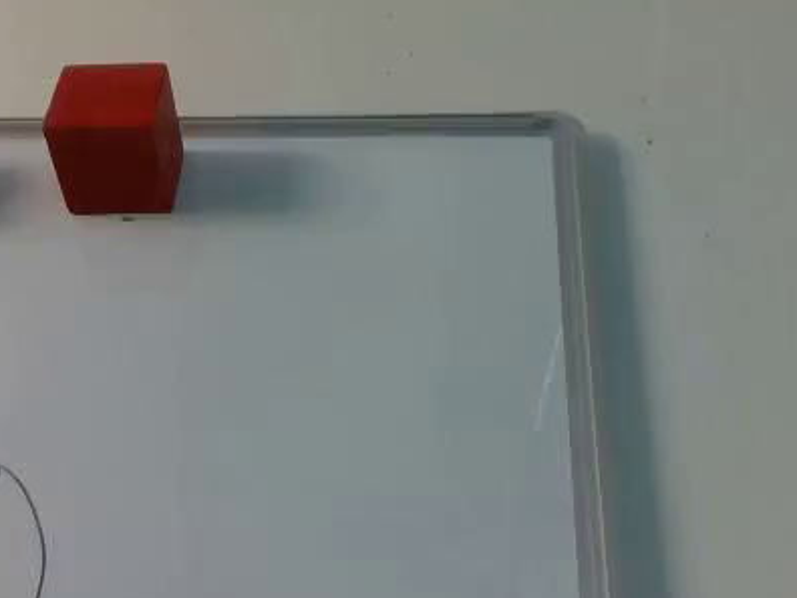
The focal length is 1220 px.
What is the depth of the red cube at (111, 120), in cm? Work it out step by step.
Real size ≈ 6.6 cm
Endpoints: (110, 64), (114, 211)
Size in pixels = √((114 − 110)² + (211 − 64)²) = 147 px
Depth = focal length × real size ÷ size in pixels = 1220 × 6.6 ÷ 147 = 54.8 cm
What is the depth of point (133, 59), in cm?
67.2
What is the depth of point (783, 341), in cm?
50.6
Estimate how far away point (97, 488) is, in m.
0.467
